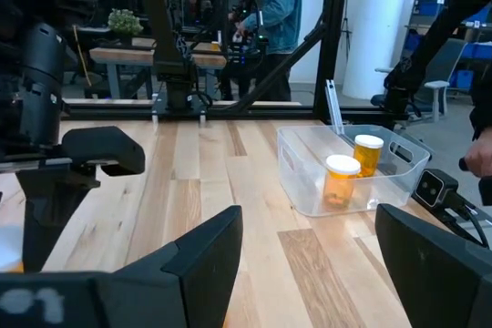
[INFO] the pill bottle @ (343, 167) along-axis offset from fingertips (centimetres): 26.6
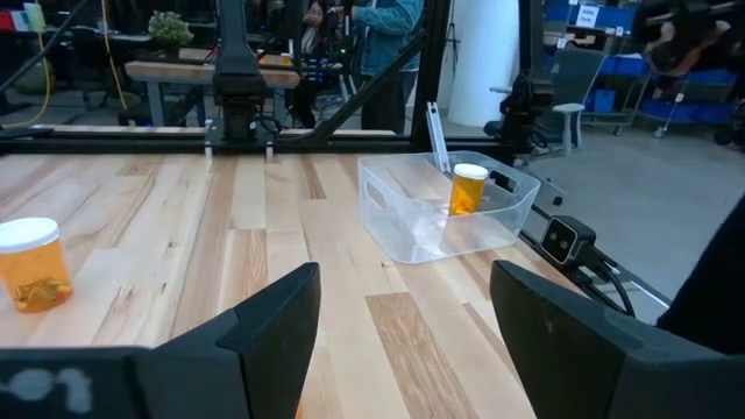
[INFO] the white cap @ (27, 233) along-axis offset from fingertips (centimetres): 17.4
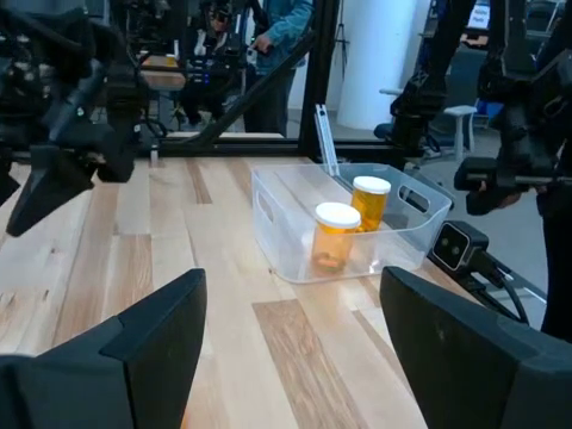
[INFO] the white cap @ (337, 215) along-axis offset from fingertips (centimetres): 27.5
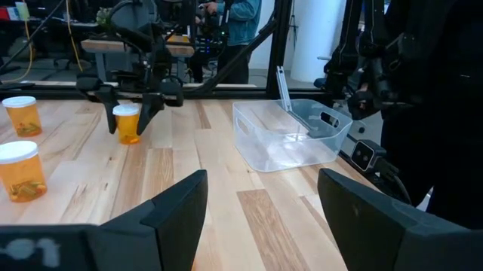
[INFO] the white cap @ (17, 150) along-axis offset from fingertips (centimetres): 17.4
